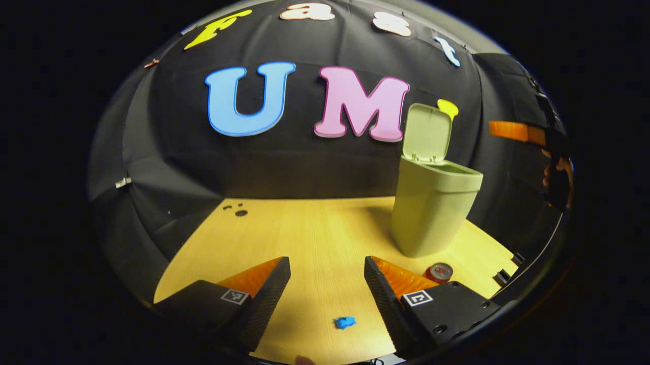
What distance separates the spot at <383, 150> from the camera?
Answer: In this image, the depth of the spot at <383, 150> is roughly 0.605 m.
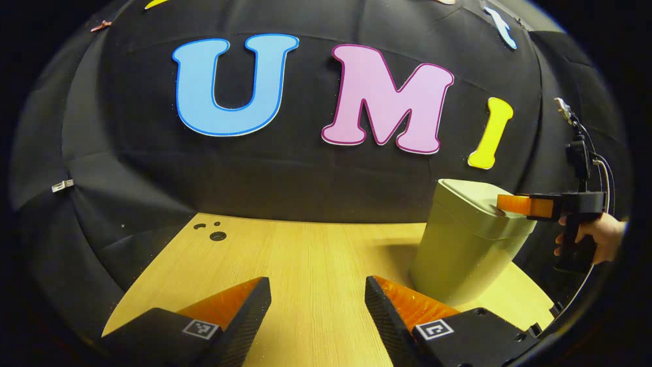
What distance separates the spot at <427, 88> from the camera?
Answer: In this image, the depth of the spot at <427, 88> is roughly 0.468 m.
